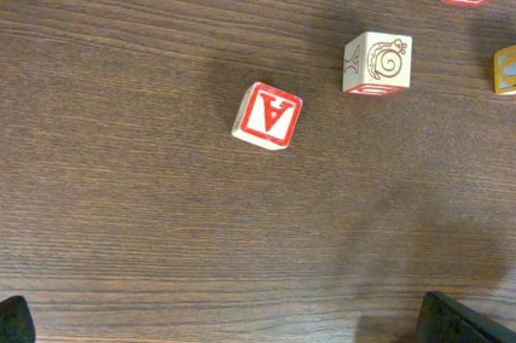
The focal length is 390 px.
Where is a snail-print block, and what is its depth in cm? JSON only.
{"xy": [378, 53], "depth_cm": 23.1}
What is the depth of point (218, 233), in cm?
25.2
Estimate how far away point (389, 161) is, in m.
0.267
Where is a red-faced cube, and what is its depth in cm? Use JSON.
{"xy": [268, 114], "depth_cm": 22.3}
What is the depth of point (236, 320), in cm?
25.3
